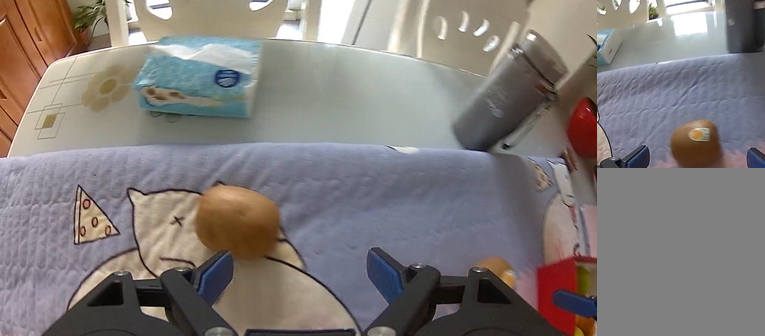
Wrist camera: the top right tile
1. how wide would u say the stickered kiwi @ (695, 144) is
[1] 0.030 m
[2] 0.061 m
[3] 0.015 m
[2] 0.061 m
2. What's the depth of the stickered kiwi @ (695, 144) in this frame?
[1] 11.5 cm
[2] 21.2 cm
[2] 21.2 cm
